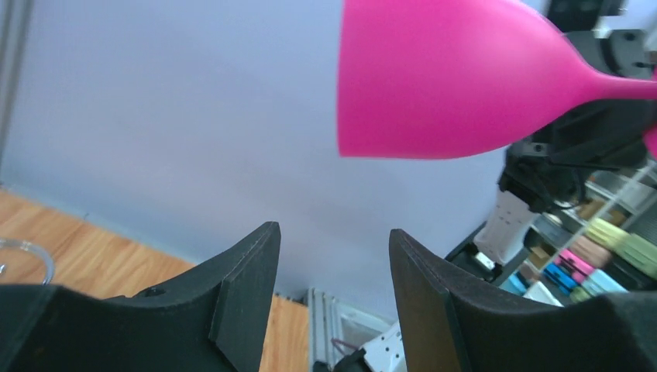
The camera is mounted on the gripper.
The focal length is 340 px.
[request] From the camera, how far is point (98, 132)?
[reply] ~66.2 cm.
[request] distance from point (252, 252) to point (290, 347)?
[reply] ~65.0 cm.
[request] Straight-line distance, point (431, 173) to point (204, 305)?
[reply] ~73.1 cm.
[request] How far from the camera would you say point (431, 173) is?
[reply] ~75.2 cm.
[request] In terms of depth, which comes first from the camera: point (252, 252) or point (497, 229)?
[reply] Point (252, 252).
